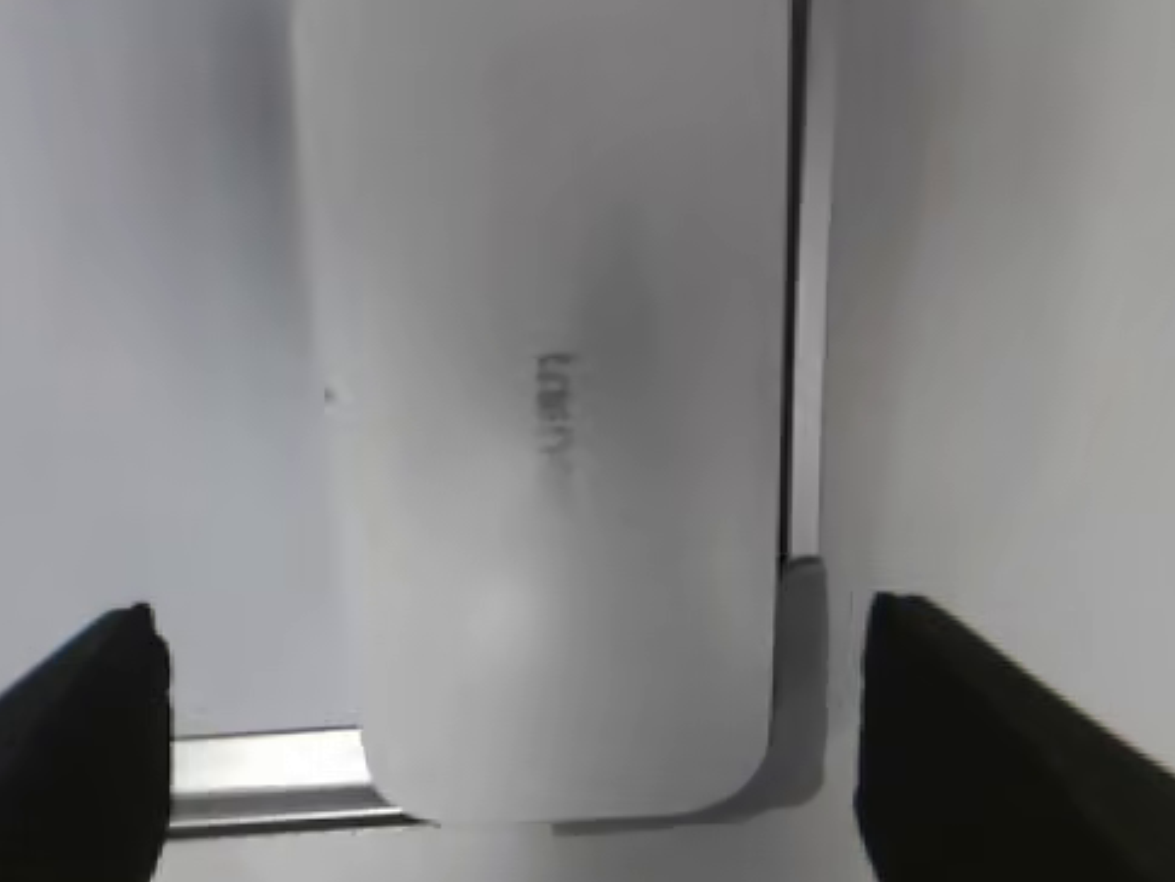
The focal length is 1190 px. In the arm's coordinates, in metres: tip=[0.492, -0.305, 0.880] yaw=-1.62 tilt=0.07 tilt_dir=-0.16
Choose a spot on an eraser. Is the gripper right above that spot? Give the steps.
Eraser: at (543, 357)
Where the gripper would land: (503, 492)
Error right in the image ≈ 0.005 m
Error up in the image ≈ 0.019 m
Image right, in the arm's axes = (cos(yaw), sin(yaw)) = (cos(-1.62), sin(-1.62)) = (-0.049, -0.999)
Image up, in the arm's axes = (-sin(yaw), cos(yaw)) = (0.999, -0.049)
Move = error right × image right + error up × image up = 0.005 × (-0.049, -0.999) + 0.019 × (0.999, -0.049) = (0.019, -0.006) m
Goal = tip + move = (0.492, -0.305) + (0.019, -0.006) = (0.511, -0.311) m
Length of the move = √(0.019² + (-0.006)²) = 0.01992 m
Lined up (within 0.02 m)? 0.01992 < 0.02, so yes
